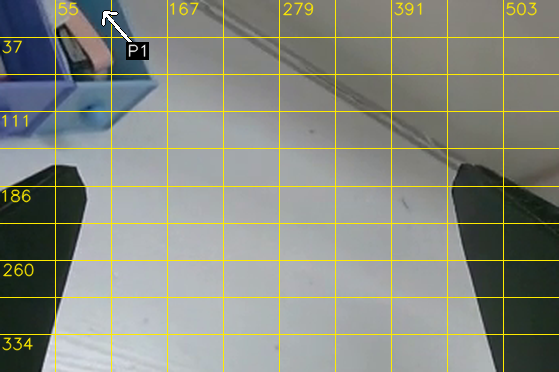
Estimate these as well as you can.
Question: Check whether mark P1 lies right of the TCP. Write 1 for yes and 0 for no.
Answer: 0

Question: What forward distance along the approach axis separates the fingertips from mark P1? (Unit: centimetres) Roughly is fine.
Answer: 30

